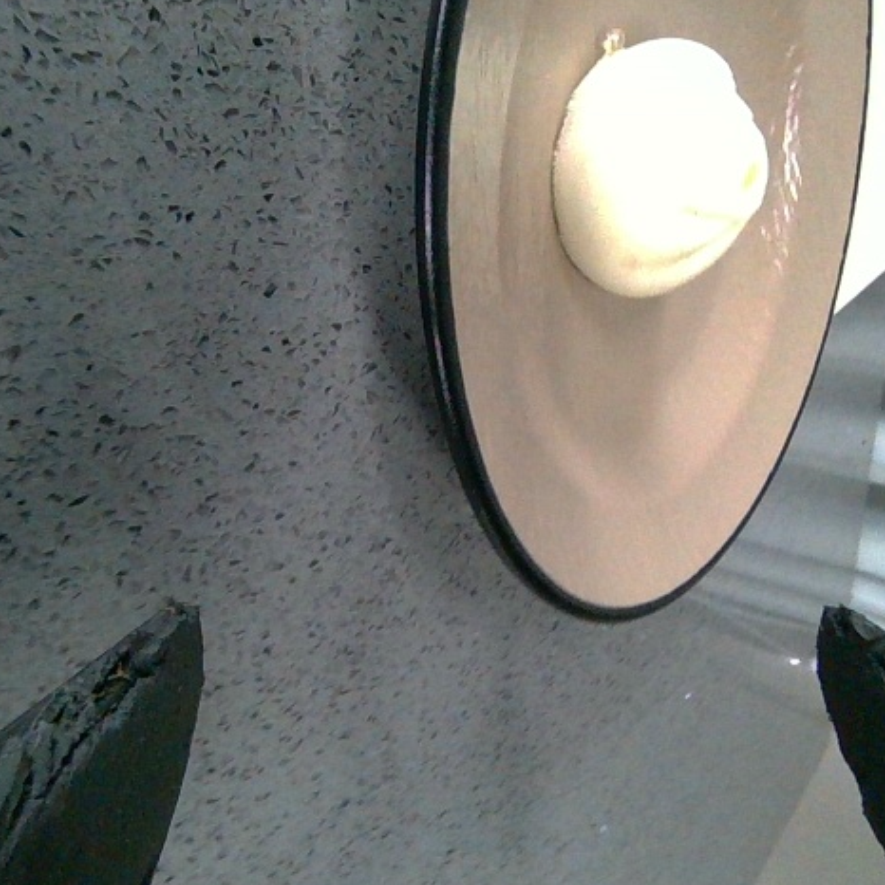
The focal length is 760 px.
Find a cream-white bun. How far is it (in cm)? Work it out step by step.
Location: (661, 164)
Edge pixels: (649, 297), (671, 39)
Size in the image = √((671 - 649)² + (297 - 39)²) = 259 px
Physical size ≈ 5.6 cm
Depth = focal length · physical size / size in the image = 760 · 5.6 / 259 = 16.4 cm
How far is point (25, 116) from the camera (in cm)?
11.5
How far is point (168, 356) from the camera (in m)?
0.141
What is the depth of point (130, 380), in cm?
13.7
